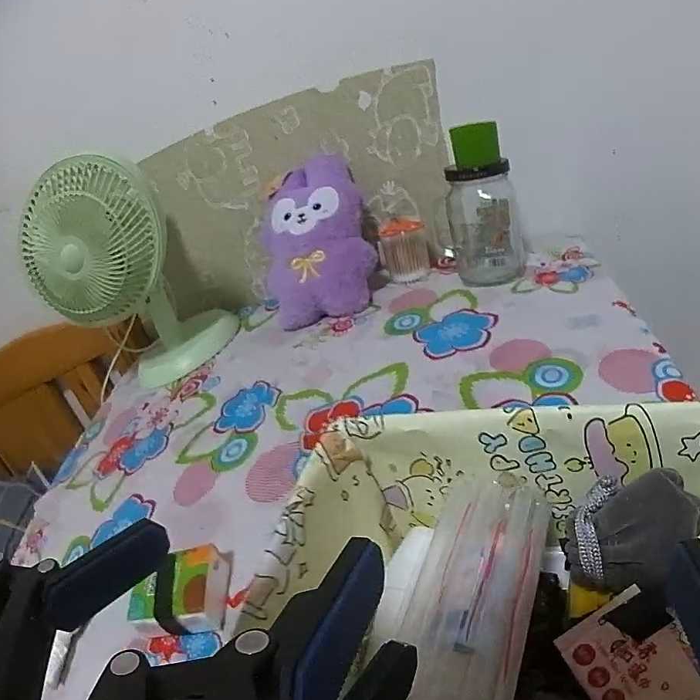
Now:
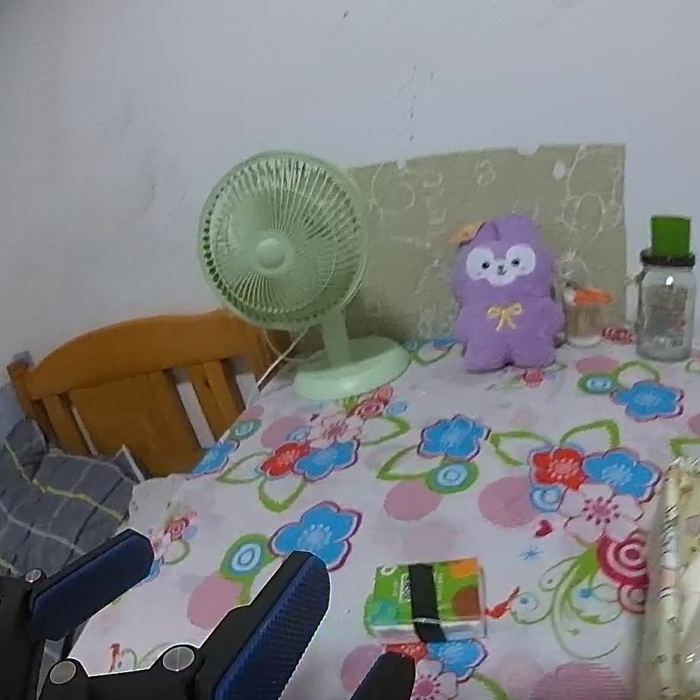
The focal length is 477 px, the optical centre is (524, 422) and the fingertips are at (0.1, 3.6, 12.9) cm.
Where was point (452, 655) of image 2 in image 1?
[196, 648]
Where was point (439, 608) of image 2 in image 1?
[173, 600]
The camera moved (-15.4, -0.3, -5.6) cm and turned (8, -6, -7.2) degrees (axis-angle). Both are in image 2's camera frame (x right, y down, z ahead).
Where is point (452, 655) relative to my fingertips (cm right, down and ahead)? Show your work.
Same point in image 1: (196, 648)
Lens distortion: too large to triangulate
Estimated depth ≈ 27.6 cm
Right of the camera ≈ -4.6 cm
Down from the camera ≈ 14.9 cm
Offset = (right, down, depth) − fingertips = (-4.6, 14.9, 27.6) − (0.1, 3.6, 12.9) = (-4.7, 11.3, 14.7) cm
Is that point where the fingertips would close? no
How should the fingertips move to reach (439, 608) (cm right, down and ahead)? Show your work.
Same point in image 1: (173, 600)
Lens distortion: too large to triangulate
Estimated depth ≈ 28.2 cm
Right of the camera ≈ -5.3 cm
Down from the camera ≈ 11.7 cm
Offset = (right, down, depth) − fingertips = (-5.3, 11.7, 28.2) − (0.1, 3.6, 12.9) = (-5.4, 8.1, 15.3) cm
Is that point where the fingertips would close? no
